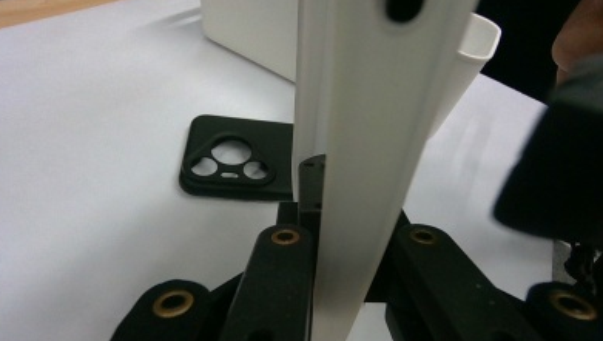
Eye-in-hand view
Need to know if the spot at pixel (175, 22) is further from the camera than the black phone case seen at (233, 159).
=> yes
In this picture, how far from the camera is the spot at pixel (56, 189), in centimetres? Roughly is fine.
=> 21 centimetres
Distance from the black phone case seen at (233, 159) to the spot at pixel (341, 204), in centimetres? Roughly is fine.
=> 19 centimetres
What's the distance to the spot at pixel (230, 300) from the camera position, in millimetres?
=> 68 millimetres
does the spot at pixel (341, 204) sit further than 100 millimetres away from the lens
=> no
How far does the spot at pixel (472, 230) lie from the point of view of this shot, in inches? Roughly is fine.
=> 10 inches
